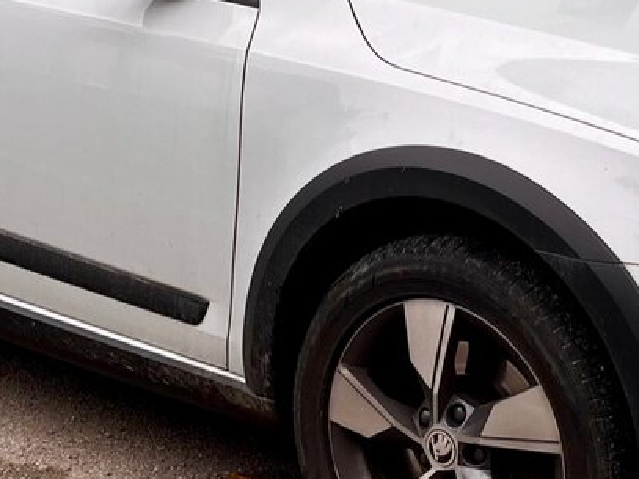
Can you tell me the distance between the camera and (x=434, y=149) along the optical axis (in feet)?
8.74

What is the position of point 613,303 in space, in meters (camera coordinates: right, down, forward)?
(0.46, 0.10, 2.45)

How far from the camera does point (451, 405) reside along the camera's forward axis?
2763mm

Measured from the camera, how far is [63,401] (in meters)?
4.09

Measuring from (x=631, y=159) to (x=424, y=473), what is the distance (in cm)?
73

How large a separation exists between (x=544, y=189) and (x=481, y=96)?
0.23m

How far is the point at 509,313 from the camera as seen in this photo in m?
2.57

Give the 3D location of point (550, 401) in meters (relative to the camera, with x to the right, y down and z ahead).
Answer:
(0.38, 0.26, 2.57)

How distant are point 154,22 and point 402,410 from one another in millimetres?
925

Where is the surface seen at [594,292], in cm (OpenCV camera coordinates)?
(43, 8, 247)

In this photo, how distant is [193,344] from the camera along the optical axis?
125 inches

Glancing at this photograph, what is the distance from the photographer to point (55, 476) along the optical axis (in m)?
3.61

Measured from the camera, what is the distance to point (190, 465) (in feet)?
12.1

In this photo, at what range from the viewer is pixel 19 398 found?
13.5 ft

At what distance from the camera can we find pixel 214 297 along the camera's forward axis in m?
3.10
